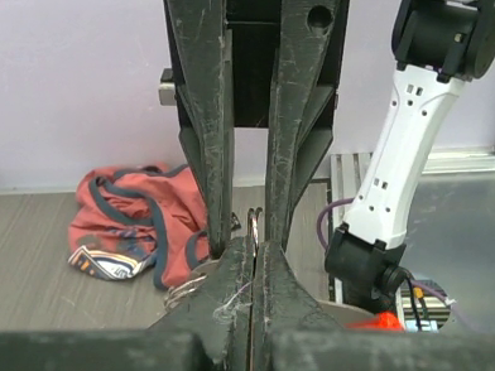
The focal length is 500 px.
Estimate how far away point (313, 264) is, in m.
0.730
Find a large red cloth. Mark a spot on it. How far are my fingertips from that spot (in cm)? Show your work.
Where the fingertips would meet: at (250, 250), depth ≈ 14.9 cm
Large red cloth: at (140, 217), depth ≈ 78.4 cm
Ahead = object depth − fingertip depth = 78.4 − 14.9 = 63.5 cm
Right of the fingertips ≈ -18.3 cm
Down from the fingertips ≈ 2.1 cm
Total distance = √(ahead² + right² + down²) = √(63.5² + (-18.3)² + 2.1²) = 66.1 cm
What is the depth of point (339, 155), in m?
0.887
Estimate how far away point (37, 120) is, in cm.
88.4
